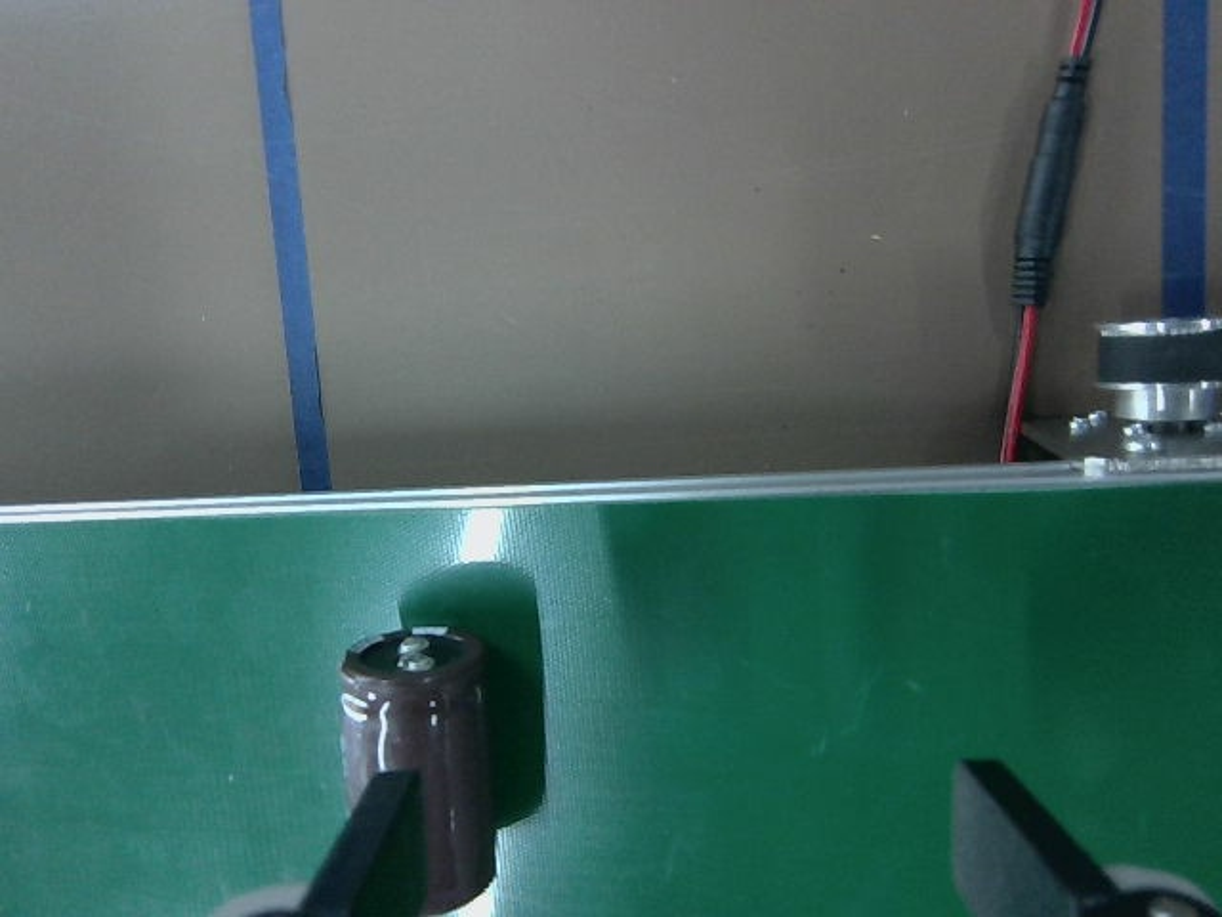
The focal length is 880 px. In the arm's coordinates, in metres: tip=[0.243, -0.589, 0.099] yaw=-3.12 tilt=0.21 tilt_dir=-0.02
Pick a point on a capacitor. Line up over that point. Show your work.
Capacitor: pixel (413, 682)
Going straight down, the gripper lands at: (704, 716)
Gap right in the image ≈ -0.058 m
Gap up in the image ≈ 0.012 m
Image right, in the arm's axes = (cos(yaw), sin(yaw)) = (cos(-3.12), sin(-3.12)) = (-1.000, -0.022)
Image up, in the arm's axes = (-sin(yaw), cos(yaw)) = (0.022, -1.000)
Move = gap right · image right + gap up · image up = -0.058 · (-1.000, -0.022) + 0.012 · (0.022, -1.000) = (0.058, -0.011) m
Target = tip + move = (0.243, -0.589) + (0.058, -0.011) = (0.301, -0.600) m
Length of the move = √(0.058² + (-0.011)²) = 0.059 m
Lined up before moving (within 0.02 m)? 0.059 ≥ 0.02, so no
